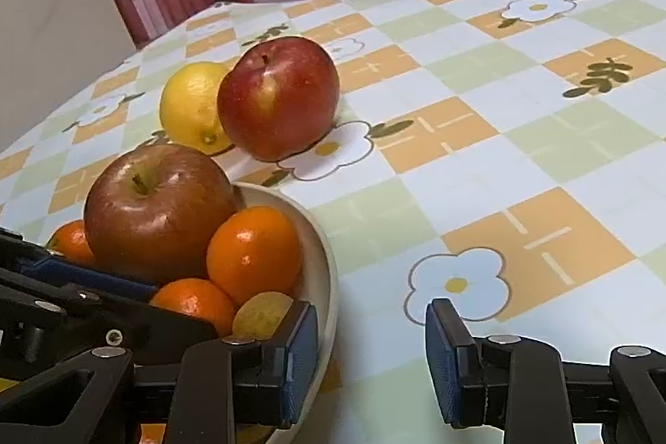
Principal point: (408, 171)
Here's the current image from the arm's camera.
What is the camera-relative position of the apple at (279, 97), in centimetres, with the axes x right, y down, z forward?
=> [-4.6, -3.9, 29.6]
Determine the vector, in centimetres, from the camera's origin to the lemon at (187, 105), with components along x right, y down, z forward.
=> [-10.6, -4.1, 33.4]
